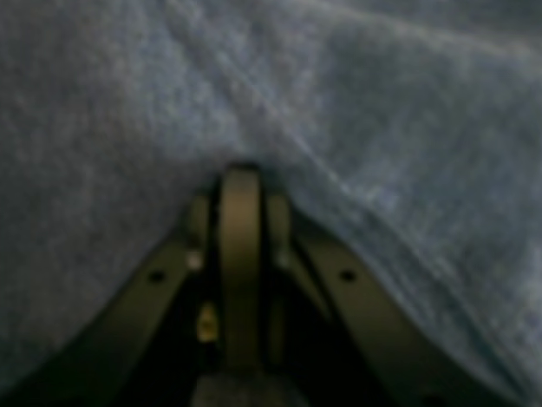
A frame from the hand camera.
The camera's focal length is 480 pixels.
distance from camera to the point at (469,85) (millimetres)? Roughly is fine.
~111 mm
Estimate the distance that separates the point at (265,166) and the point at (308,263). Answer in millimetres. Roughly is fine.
~30 mm
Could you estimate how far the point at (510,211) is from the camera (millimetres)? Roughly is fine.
~108 mm
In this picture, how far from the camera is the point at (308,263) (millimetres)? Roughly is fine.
~89 mm
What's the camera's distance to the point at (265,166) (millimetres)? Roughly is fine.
~110 mm
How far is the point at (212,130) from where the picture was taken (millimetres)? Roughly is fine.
~119 mm
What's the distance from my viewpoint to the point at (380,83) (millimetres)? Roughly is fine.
~113 mm
